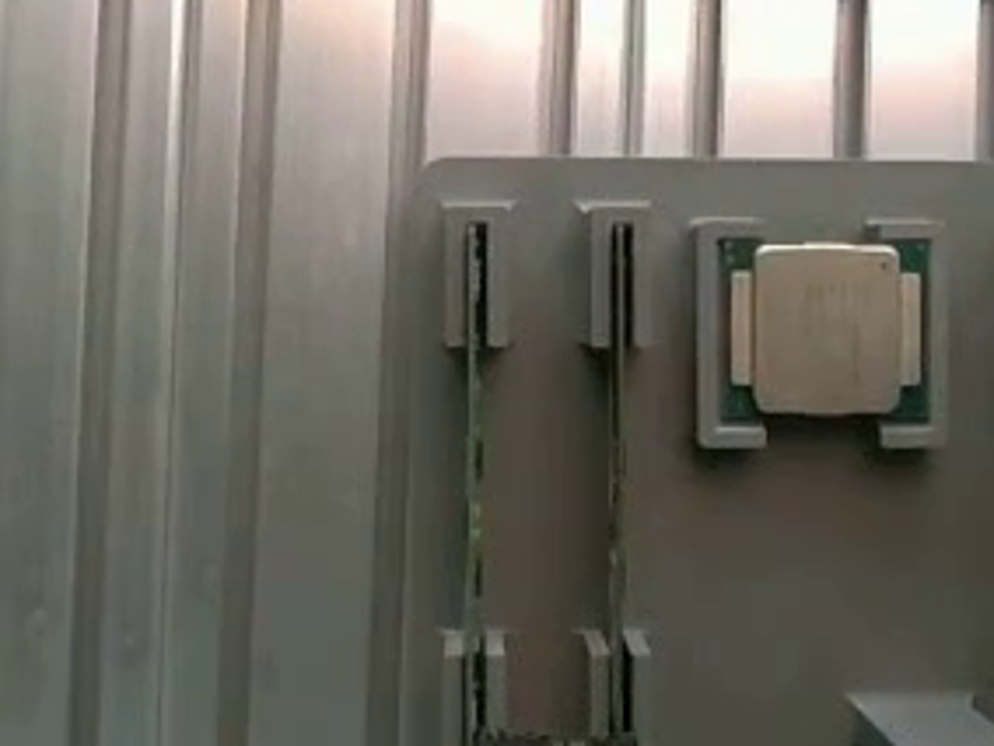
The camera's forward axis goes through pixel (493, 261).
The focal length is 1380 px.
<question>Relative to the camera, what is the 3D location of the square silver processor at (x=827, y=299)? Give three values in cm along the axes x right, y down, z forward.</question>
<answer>8.5, 1.0, 35.1</answer>
